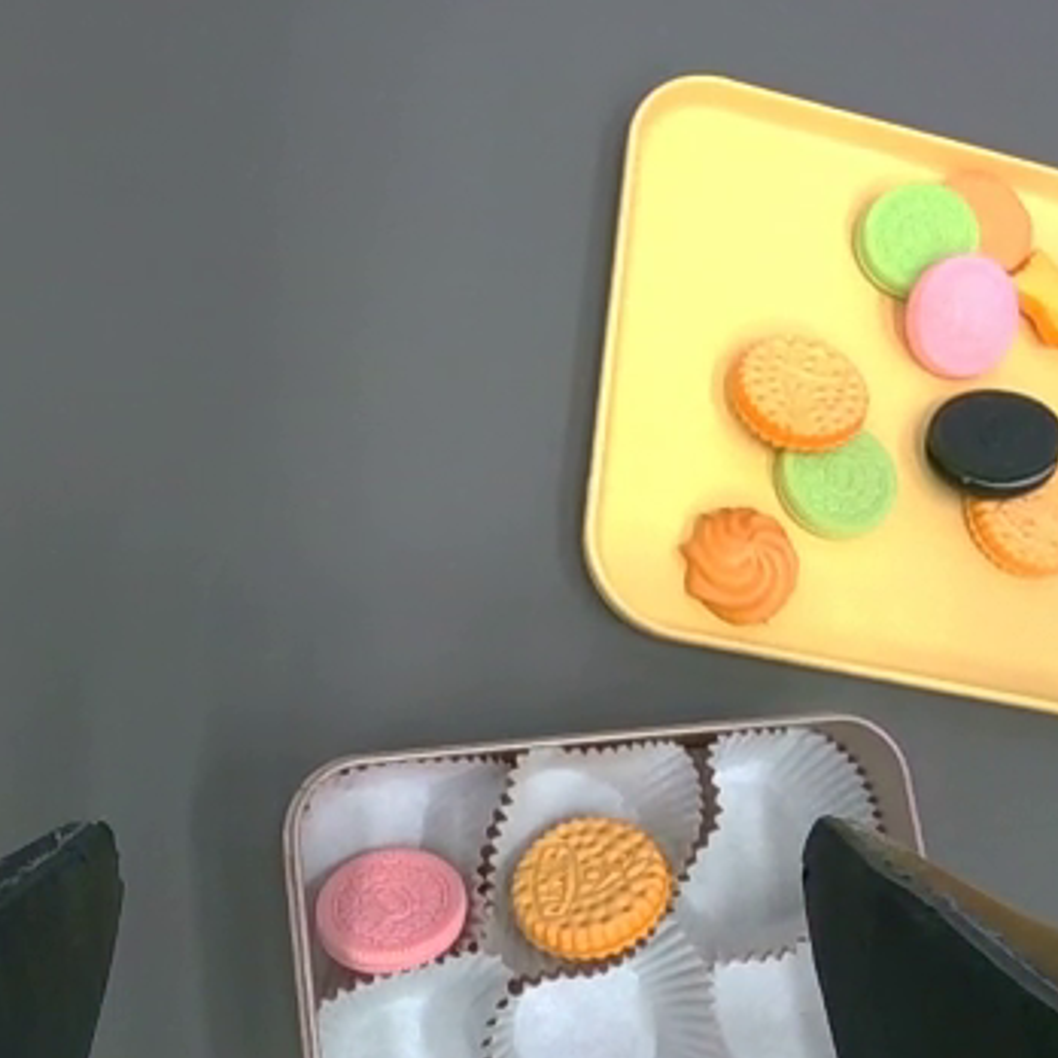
Question: Viewing this photo on a small screen that starts at the top and scrolls down, which of the orange cookie at x=795, y=390 or the green cookie at x=910, y=226 comes into view last?
A: the orange cookie
B: the green cookie
Answer: A

Question: If the image were rotated 180 degrees, which side of the orange cookie at x=795, y=390 would the pink cookie at x=959, y=302 be on, right or left?
A: right
B: left
Answer: B

Question: If the two vertical halves of the frame changed places, would the pink cookie at x=959, y=302 be found to the right of the centre line?
A: no
B: yes
Answer: A

Question: Is it true that the part of the yellow tray at x=749, y=180 is anywhere but the right half of the image?
A: no
B: yes
Answer: A

